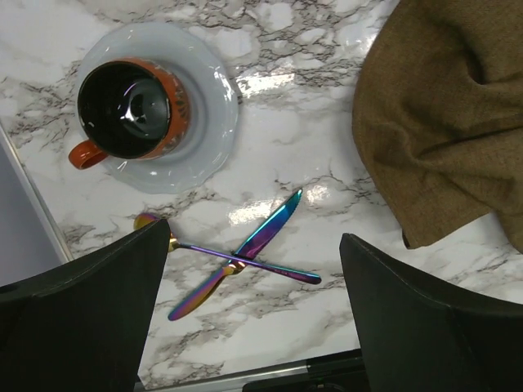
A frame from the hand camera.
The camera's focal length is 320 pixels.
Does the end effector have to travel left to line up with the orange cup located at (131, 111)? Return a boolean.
true
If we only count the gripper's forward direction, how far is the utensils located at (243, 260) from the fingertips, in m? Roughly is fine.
roughly 0.09 metres
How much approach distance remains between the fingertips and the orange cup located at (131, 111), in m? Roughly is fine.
roughly 0.16 metres
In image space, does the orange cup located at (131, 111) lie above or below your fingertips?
above
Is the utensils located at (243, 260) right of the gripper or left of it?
left
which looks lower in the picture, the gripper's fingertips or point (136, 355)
point (136, 355)
